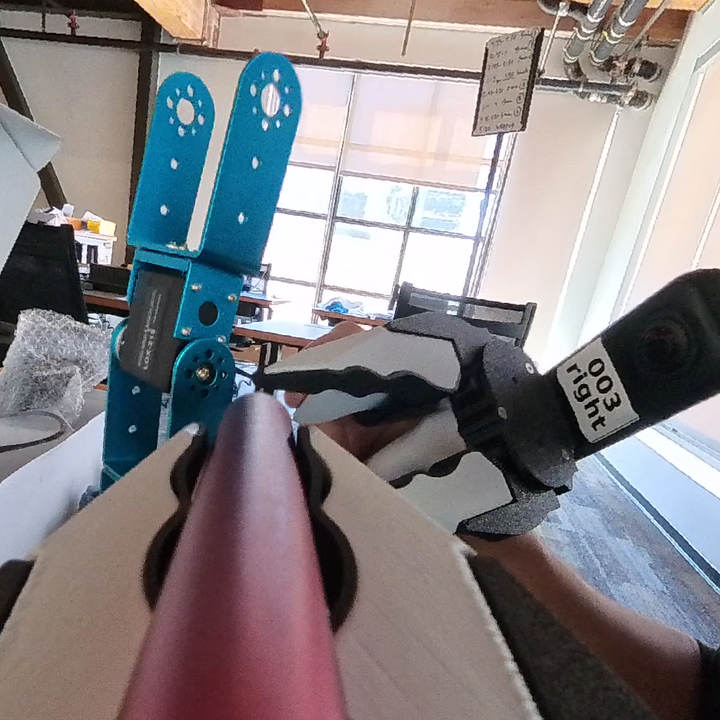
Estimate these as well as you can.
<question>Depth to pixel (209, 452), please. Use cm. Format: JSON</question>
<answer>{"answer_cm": 12.4}</answer>
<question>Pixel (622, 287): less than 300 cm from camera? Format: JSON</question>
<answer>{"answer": false}</answer>
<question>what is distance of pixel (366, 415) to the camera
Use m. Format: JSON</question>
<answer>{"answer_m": 0.281}</answer>
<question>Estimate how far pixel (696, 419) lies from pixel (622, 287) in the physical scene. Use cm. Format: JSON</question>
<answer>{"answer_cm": 200.9}</answer>
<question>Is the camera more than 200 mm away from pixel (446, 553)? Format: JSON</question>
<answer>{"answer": false}</answer>
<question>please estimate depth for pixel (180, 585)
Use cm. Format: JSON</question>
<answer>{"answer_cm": 6.9}</answer>
